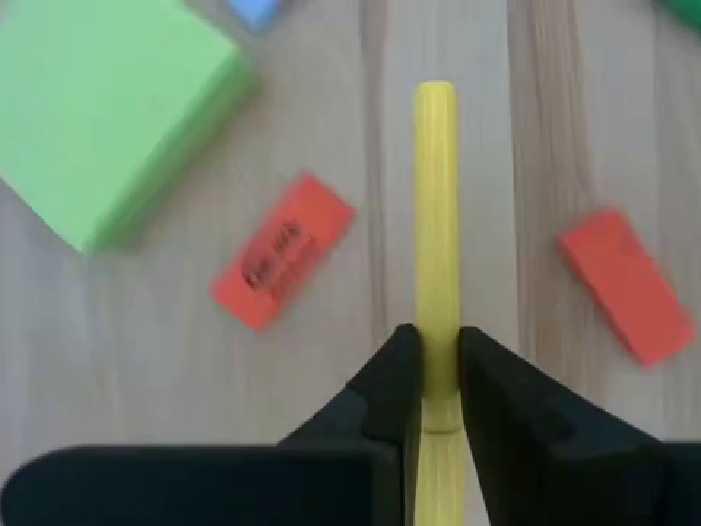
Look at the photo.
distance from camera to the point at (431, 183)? 97 mm.
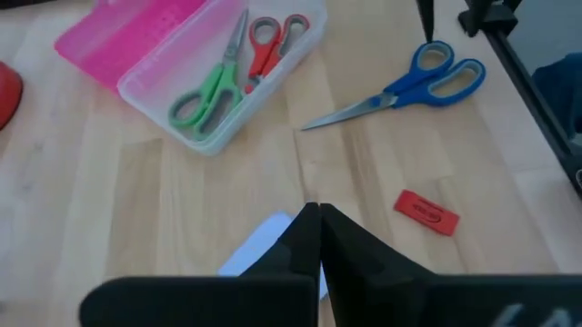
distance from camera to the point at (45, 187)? 305 mm.
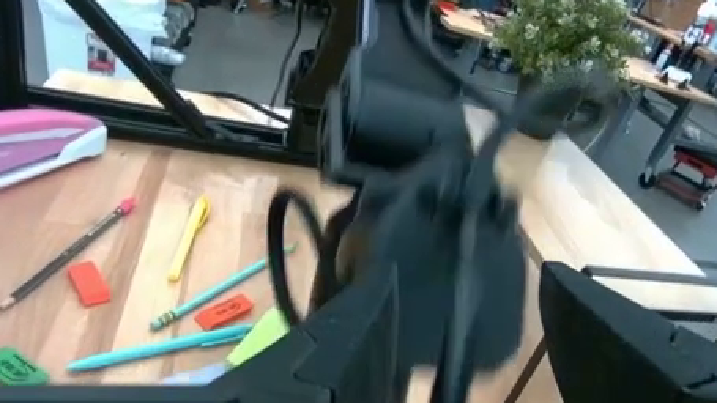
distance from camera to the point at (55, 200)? 560 mm.
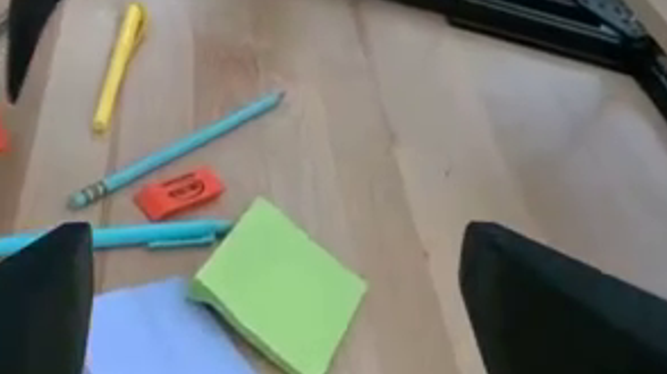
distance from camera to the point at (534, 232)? 510 mm.
